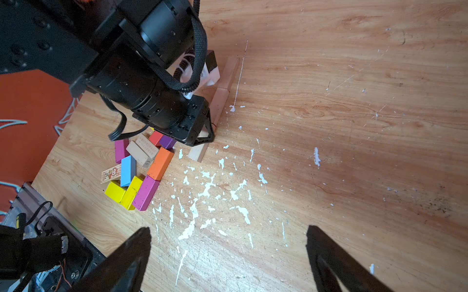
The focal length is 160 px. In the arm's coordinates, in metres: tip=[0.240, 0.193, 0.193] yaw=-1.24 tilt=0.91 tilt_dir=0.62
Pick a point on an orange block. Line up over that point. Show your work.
Orange block: at (160, 163)
Going straight down, the gripper lands at: (270, 223)
Error right in the image ~ -0.210 m
Error up in the image ~ 0.102 m
Image right, in the arm's axes = (cos(yaw), sin(yaw)) = (cos(-1.24), sin(-1.24)) = (0.325, -0.946)
Image up, in the arm's axes = (-sin(yaw), cos(yaw)) = (0.946, 0.325)
Move = error right * image right + error up * image up = -0.210 * (0.325, -0.946) + 0.102 * (0.946, 0.325) = (0.028, 0.232) m
New position = tip + move = (0.240, 0.193) + (0.028, 0.232) = (0.268, 0.425) m
Length of the move = sqrt(0.028**2 + 0.232**2) = 0.234 m
Lined up to begin with (within 0.02 m)? 0.234 >= 0.02, so no
